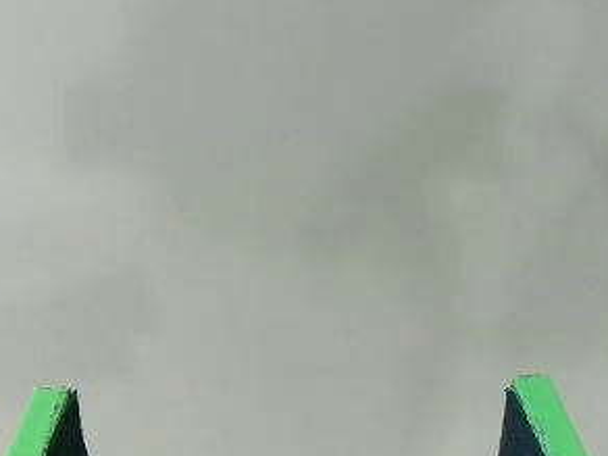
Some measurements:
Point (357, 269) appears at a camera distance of 27.0 centimetres.
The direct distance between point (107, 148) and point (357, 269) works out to 10.3 centimetres.
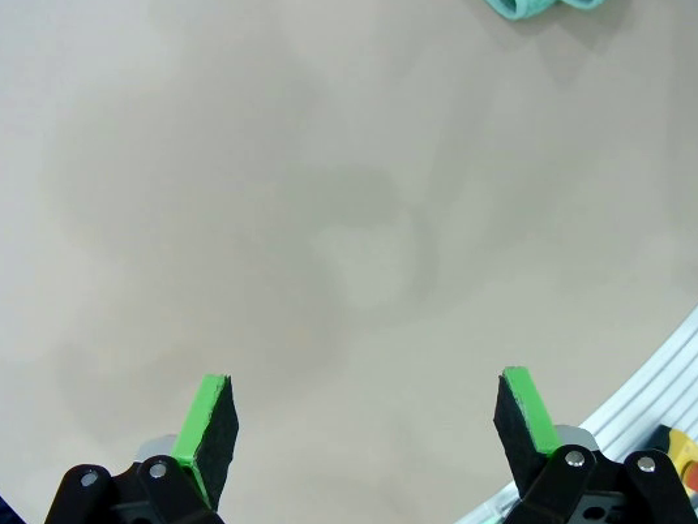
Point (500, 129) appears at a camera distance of 27.9 centimetres.
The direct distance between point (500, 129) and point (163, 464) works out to 26.3 centimetres.
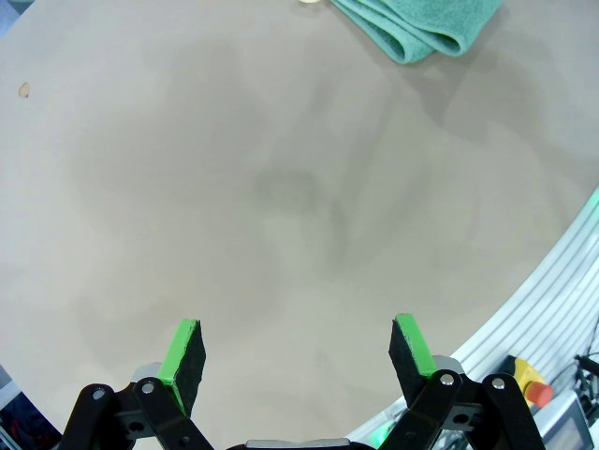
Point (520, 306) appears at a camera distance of 46.9 centimetres.
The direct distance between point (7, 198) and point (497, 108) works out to 51.2 centimetres.
